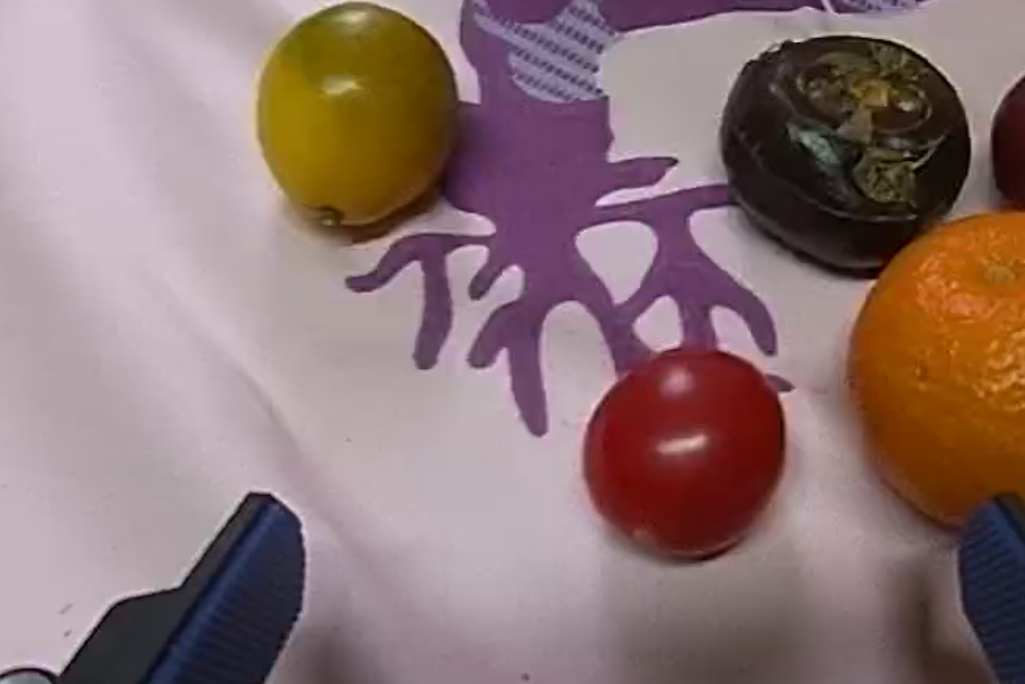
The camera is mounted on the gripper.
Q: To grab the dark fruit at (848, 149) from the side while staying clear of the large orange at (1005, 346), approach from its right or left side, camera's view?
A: Left.
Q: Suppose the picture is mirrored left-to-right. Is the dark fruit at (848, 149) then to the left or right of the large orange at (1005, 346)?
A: Right.
